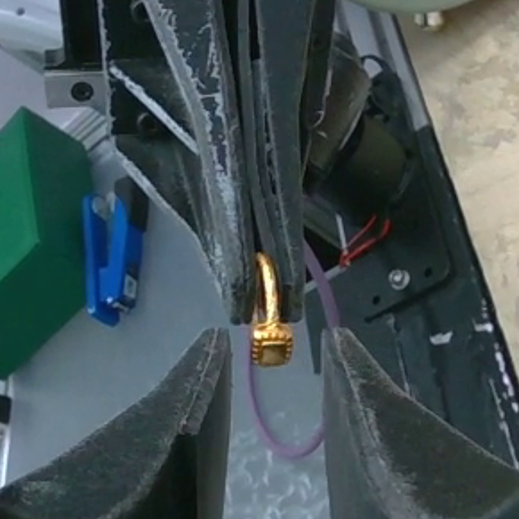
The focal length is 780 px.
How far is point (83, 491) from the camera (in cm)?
7.2
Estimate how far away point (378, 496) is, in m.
0.070
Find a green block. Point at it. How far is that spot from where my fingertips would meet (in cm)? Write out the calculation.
Where the fingertips would meet: at (274, 339), depth ≈ 15.0 cm
Green block: at (8, 221), depth ≈ 74.8 cm
Forward = object depth − fingertip depth = 74.8 − 15.0 = 59.8 cm
Right of the fingertips ≈ -26.3 cm
Down from the fingertips ≈ -5.3 cm
Distance = √(forward² + right² + down²) = √(59.8² + (-26.3)² + (-5.3)²) = 65.5 cm
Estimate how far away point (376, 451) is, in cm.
8.5
